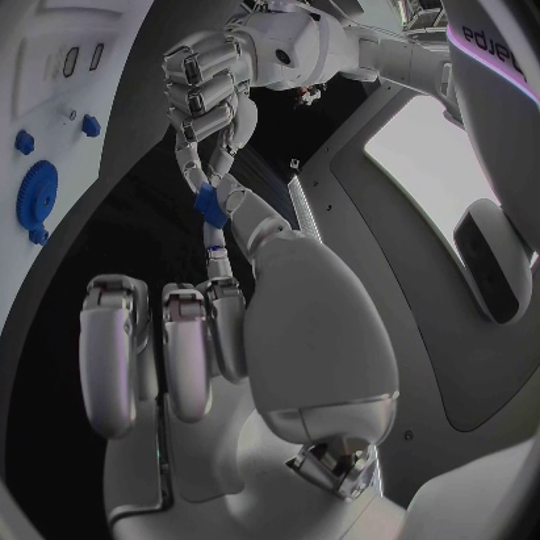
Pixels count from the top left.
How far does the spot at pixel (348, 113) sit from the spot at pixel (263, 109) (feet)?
Around 4.4 ft
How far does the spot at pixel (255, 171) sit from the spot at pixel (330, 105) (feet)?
Around 4.8 ft
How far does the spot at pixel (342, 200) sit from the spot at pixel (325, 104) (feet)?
Around 4.2 ft
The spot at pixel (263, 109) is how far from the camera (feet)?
Around 6.8 ft
